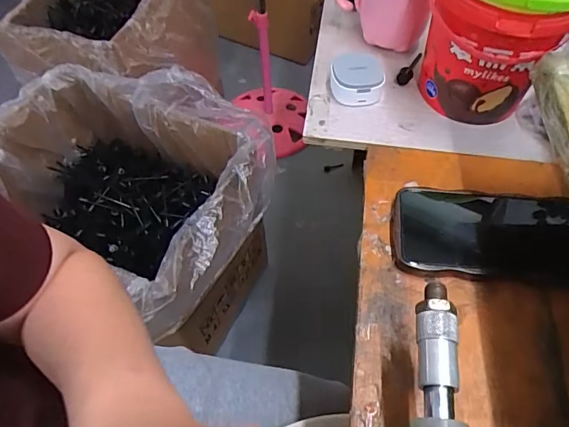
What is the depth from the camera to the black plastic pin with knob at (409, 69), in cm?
49.3
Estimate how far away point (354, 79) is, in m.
0.45
